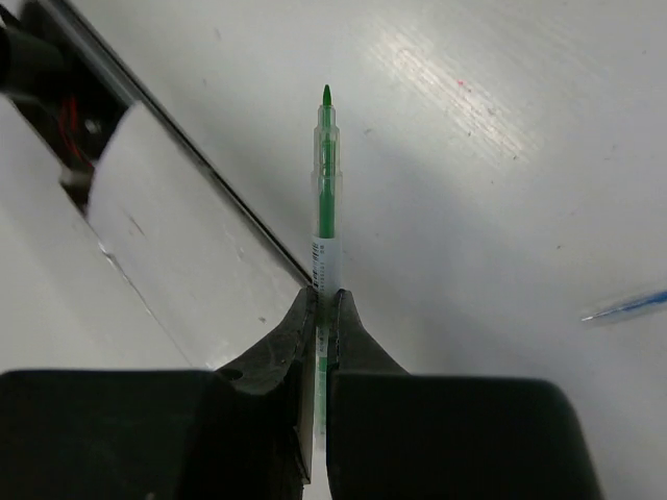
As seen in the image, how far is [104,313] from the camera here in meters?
0.430

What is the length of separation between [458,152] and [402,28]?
94 mm

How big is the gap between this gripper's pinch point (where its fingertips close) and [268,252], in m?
0.190

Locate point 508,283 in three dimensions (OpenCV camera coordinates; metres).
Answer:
(0.104, 0.023, 0.257)

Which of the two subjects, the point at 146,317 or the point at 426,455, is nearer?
the point at 426,455

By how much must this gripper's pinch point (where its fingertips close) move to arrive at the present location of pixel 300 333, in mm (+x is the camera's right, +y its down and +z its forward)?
(-4, 2, -51)

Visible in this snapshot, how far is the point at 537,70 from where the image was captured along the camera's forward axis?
0.242 meters

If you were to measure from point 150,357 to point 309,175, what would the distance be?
25.1 centimetres

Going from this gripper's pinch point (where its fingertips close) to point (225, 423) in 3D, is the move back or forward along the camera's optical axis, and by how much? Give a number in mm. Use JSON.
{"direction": "back", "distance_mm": 107}

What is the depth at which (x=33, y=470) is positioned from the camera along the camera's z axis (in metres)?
0.030

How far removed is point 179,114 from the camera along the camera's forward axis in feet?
1.201

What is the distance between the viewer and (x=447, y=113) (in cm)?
26.6

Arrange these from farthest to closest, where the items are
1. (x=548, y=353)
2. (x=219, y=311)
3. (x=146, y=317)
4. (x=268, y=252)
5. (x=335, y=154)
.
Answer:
(x=146, y=317)
(x=219, y=311)
(x=268, y=252)
(x=548, y=353)
(x=335, y=154)

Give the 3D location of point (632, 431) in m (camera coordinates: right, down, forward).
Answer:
(0.168, 0.107, 0.234)

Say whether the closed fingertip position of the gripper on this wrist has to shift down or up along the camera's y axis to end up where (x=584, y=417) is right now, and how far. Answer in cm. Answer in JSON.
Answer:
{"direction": "down", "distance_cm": 8.4}

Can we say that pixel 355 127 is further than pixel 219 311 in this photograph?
No

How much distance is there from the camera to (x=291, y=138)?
0.318 metres

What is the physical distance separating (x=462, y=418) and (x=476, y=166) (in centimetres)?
25.0

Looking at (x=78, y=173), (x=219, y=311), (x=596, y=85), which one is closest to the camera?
(x=596, y=85)

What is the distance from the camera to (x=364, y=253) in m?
0.298

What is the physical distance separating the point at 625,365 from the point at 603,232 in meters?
0.077

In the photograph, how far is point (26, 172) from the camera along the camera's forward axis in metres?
0.470

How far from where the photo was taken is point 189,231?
0.364 meters

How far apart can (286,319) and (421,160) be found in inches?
7.70

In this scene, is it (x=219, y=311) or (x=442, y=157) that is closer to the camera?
(x=442, y=157)

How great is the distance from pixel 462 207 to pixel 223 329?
0.224m

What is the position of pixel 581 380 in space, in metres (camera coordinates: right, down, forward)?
(0.143, 0.080, 0.243)
